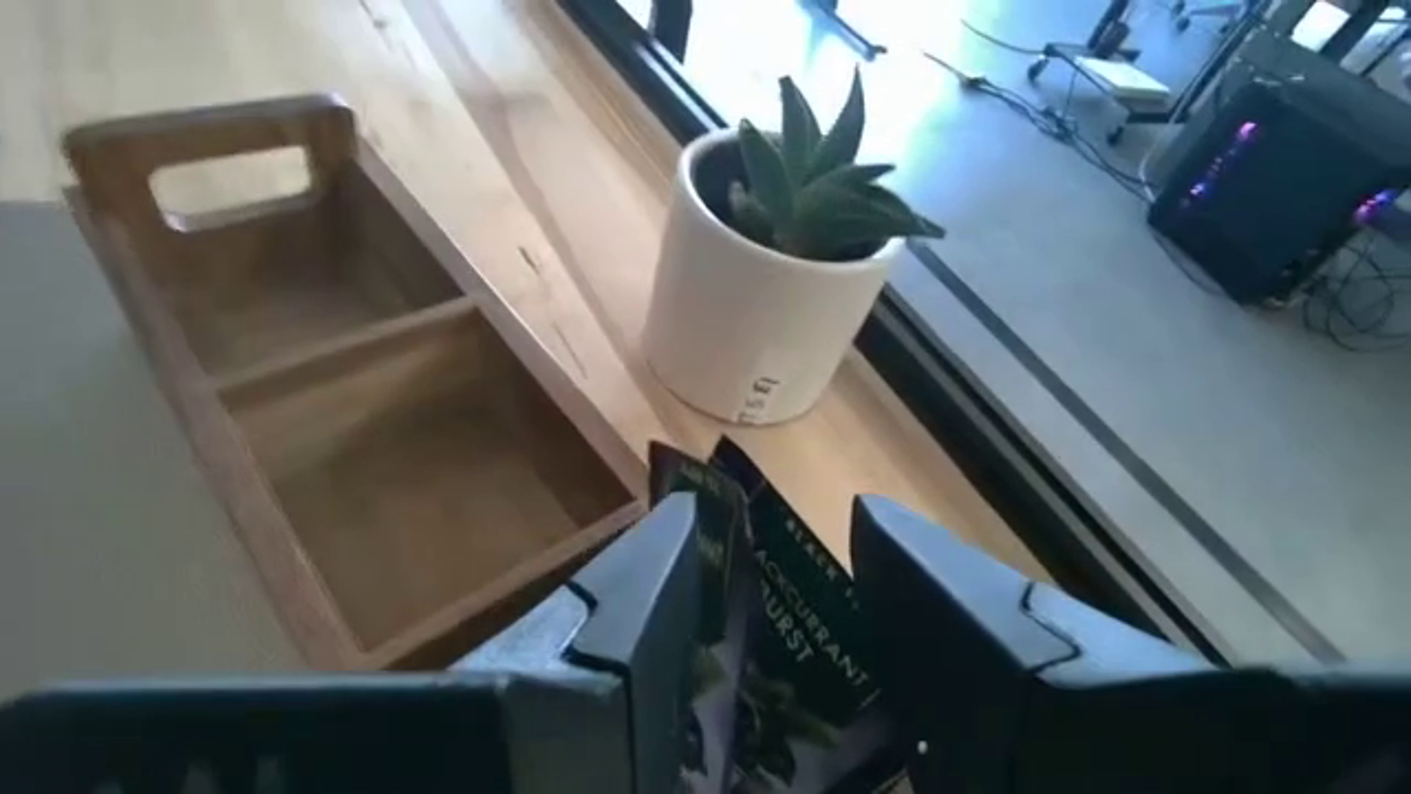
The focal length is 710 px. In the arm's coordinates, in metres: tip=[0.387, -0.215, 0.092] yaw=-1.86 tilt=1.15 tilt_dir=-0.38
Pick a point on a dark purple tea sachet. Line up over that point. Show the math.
Dark purple tea sachet: at (772, 607)
Where the gripper would land: (743, 606)
Error right in the image: about 0.006 m
Error up in the image: about 0.001 m
Image right, in the arm's axes = (cos(yaw), sin(yaw)) = (cos(-1.86), sin(-1.86)) = (-0.285, -0.958)
Image up, in the arm's axes = (-sin(yaw), cos(yaw)) = (0.958, -0.285)
Move = error right * image right + error up * image up = 0.006 * (-0.285, -0.958) + 0.001 * (0.958, -0.285) = (-0.001, -0.006) m
New position = tip + move = (0.387, -0.215) + (-0.001, -0.006) = (0.386, -0.221) m
Distance to move = sqrt((-0.001)^2 + (-0.006)^2) = 0.006 m
Lined up already (within 0.02 m)? 0.006 < 0.02, so yes
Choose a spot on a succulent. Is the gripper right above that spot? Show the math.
Succulent: at (812, 195)
Where the gripper would land: (743, 606)
Error right in the image: about 0.021 m
Error up in the image: about 0.130 m
Image right, in the arm's axes = (cos(yaw), sin(yaw)) = (cos(-1.86), sin(-1.86)) = (-0.285, -0.958)
Image up, in the arm's axes = (-sin(yaw), cos(yaw)) = (0.958, -0.285)
Move = error right * image right + error up * image up = 0.021 * (-0.285, -0.958) + 0.130 * (0.958, -0.285) = (0.119, -0.057) m
New position = tip + move = (0.387, -0.215) + (0.119, -0.057) = (0.506, -0.272) m
Distance to move = sqrt(0.119^2 + (-0.057)^2) = 0.132 m
Lined up (within 0.02 m)? 0.132 >= 0.02, so no
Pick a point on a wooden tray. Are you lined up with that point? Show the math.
Wooden tray: at (353, 451)
Where the gripper would land: (743, 606)
Error right in the image: about -0.097 m
Error up in the image: about 0.065 m
Image right, in the arm's axes = (cos(yaw), sin(yaw)) = (cos(-1.86), sin(-1.86)) = (-0.285, -0.958)
Image up, in the arm's axes = (-sin(yaw), cos(yaw)) = (0.958, -0.285)
Move = error right * image right + error up * image up = -0.097 * (-0.285, -0.958) + 0.065 * (0.958, -0.285) = (0.090, 0.074) m
New position = tip + move = (0.387, -0.215) + (0.090, 0.074) = (0.477, -0.141) m
Distance to move = sqrt(0.090^2 + 0.074^2) = 0.117 m
Lined up (within 0.02 m)? 0.117 >= 0.02, so no
